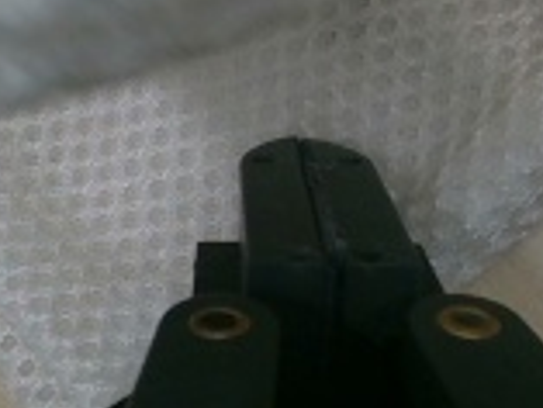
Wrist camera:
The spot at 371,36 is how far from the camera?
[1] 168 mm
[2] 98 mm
2
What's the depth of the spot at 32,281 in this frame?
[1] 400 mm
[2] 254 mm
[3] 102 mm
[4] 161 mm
3
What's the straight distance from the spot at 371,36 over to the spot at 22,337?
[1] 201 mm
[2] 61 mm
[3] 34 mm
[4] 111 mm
2
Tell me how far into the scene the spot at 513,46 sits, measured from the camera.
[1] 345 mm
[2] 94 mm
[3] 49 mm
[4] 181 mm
2
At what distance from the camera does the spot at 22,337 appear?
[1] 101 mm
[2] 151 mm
1
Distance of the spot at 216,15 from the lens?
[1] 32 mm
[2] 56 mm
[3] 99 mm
3
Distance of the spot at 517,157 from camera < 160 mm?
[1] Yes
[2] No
1
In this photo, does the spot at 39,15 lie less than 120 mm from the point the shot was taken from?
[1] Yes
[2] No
1
